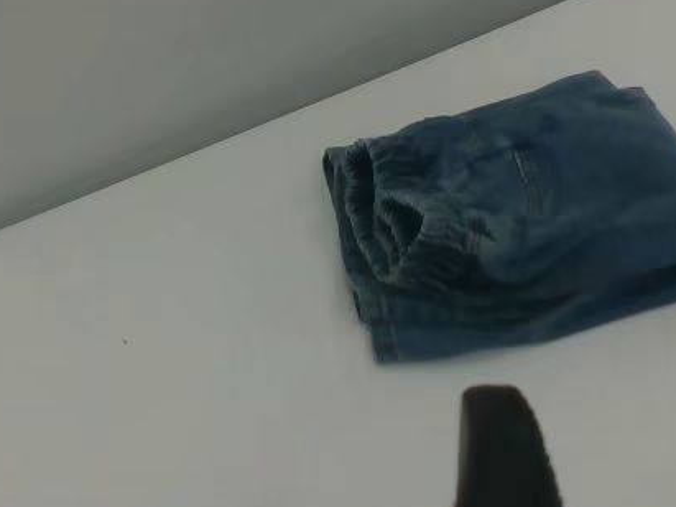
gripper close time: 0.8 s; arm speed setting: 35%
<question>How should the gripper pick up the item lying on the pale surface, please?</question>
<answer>Grip the folded layers together gently.</answer>
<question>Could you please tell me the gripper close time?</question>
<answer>0.8 s</answer>
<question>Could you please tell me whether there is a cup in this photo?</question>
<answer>No, there is no cup in view.</answer>
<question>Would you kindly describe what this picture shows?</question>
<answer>A folded dark blue garment with a gathered, elastic-looking edge lies on a white surface, with a dark gripper finger at the bottom of the frame.</answer>
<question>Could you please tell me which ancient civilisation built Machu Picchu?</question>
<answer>The Inca</answer>
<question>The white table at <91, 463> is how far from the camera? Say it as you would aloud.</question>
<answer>sixty-three centimetres</answer>
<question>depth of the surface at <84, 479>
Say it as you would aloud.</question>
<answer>sixty-two centimetres</answer>
